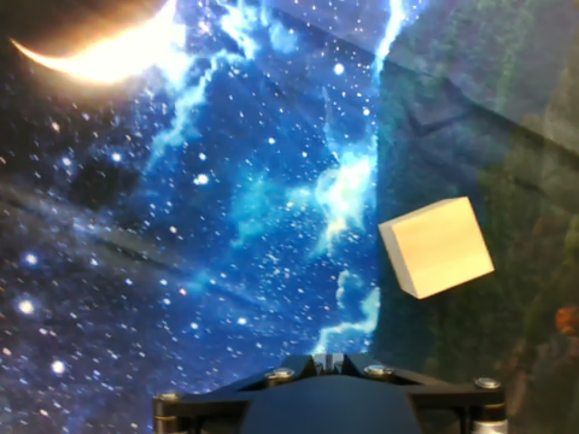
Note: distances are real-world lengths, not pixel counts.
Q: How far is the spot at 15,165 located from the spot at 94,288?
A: The distance is about 115 mm.
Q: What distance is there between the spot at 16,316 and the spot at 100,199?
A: Around 113 mm.
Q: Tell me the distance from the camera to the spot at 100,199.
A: Roughly 451 mm.
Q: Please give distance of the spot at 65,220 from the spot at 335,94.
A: My estimate is 239 mm.
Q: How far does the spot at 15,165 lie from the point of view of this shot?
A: Estimated at 450 mm.
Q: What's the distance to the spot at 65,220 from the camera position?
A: It's about 450 mm away.
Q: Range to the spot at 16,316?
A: Its depth is about 449 mm.
